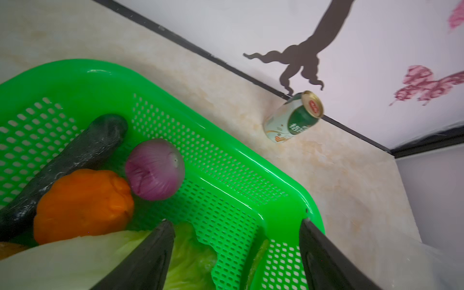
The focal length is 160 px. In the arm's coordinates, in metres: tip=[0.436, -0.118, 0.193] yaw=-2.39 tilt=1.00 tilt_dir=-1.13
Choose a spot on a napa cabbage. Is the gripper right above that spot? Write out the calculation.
Napa cabbage: at (63, 256)
Spot straight below the gripper: (188, 229)
Error right in the image ≈ -0.096 m
Error up in the image ≈ -0.015 m
Image right, in the arm's axes = (cos(yaw), sin(yaw)) = (cos(-2.39), sin(-2.39)) = (-0.731, -0.683)
Image up, in the arm's axes = (-sin(yaw), cos(yaw)) = (0.683, -0.731)
Move = error right * image right + error up * image up = -0.096 * (-0.731, -0.683) + (-0.015) * (0.683, -0.731) = (0.060, 0.077) m
Goal = tip + move = (0.436, -0.118) + (0.060, 0.077) = (0.496, -0.041) m
Length of the move = sqrt(0.060^2 + 0.077^2) = 0.098 m
Lined up (within 0.02 m)? 0.098 >= 0.02, so no
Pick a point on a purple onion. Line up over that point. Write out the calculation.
Purple onion: at (154, 169)
Spot straight below the gripper: (188, 229)
Error right in the image ≈ -0.049 m
Error up in the image ≈ 0.058 m
Image right, in the arm's axes = (cos(yaw), sin(yaw)) = (cos(-2.39), sin(-2.39)) = (-0.731, -0.683)
Image up, in the arm's axes = (-sin(yaw), cos(yaw)) = (0.683, -0.731)
Move = error right * image right + error up * image up = -0.049 * (-0.731, -0.683) + 0.058 * (0.683, -0.731) = (0.075, -0.009) m
Goal = tip + move = (0.436, -0.118) + (0.075, -0.009) = (0.511, -0.127) m
Length of the move = sqrt(0.075^2 + (-0.009)^2) = 0.076 m
Lined up before moving (within 0.02 m)? 0.076 >= 0.02, so no
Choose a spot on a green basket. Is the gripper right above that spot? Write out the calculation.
Green basket: at (200, 128)
Spot straight below the gripper: (188, 229)
Error right in the image ≈ -0.004 m
Error up in the image ≈ 0.107 m
Image right, in the arm's axes = (cos(yaw), sin(yaw)) = (cos(-2.39), sin(-2.39)) = (-0.731, -0.683)
Image up, in the arm's axes = (-sin(yaw), cos(yaw)) = (0.683, -0.731)
Move = error right * image right + error up * image up = -0.004 * (-0.731, -0.683) + 0.107 * (0.683, -0.731) = (0.076, -0.075) m
Goal = tip + move = (0.436, -0.118) + (0.076, -0.075) = (0.512, -0.193) m
Length of the move = sqrt(0.076^2 + (-0.075)^2) = 0.107 m
Lined up (within 0.02 m)? 0.107 >= 0.02, so no
